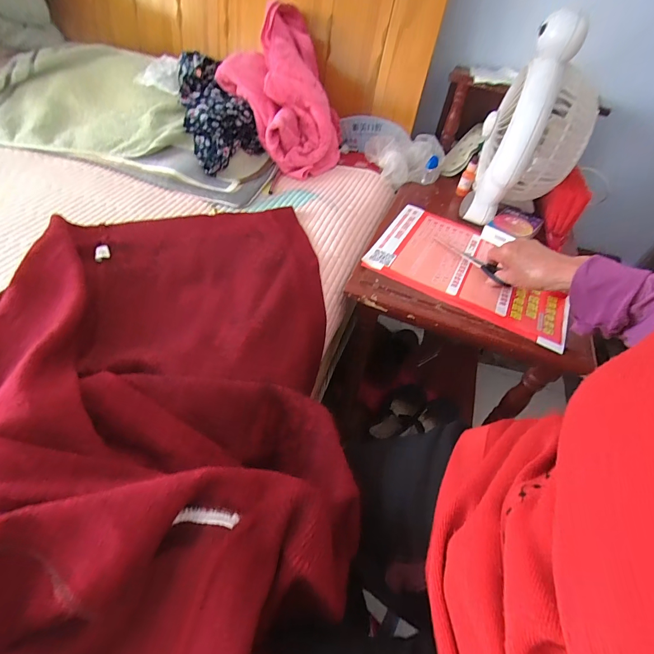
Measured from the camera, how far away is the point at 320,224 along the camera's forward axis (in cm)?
59.1

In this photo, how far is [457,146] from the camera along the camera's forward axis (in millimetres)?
791

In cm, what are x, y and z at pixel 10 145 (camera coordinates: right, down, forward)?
(-57.5, -33.0, 67.2)

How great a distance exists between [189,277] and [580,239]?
0.888 m

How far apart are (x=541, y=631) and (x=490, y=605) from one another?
5.0cm

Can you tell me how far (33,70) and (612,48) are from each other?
1025 millimetres

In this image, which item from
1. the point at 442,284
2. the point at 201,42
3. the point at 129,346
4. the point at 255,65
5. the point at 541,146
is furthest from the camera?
the point at 201,42

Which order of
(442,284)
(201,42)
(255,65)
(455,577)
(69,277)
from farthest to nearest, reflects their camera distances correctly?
(201,42) > (255,65) > (442,284) > (69,277) > (455,577)

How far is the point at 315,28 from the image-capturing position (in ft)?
2.681

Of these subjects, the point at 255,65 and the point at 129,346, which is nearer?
the point at 129,346

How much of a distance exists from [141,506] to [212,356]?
0.553 ft

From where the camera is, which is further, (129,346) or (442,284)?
(442,284)

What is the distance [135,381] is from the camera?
0.337 meters

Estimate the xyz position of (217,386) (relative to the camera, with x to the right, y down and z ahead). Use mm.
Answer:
(-102, 56, 347)

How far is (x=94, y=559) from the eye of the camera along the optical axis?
0.223m

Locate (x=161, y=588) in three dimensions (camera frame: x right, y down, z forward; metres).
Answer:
(-0.113, 0.178, 0.254)

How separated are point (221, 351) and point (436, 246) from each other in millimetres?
377

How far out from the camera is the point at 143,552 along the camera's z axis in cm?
23.4

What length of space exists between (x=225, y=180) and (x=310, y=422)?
1.635 ft

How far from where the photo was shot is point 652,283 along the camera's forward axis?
1.184ft

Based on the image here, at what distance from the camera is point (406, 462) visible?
37.8 centimetres

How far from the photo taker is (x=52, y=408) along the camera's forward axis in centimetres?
28.3
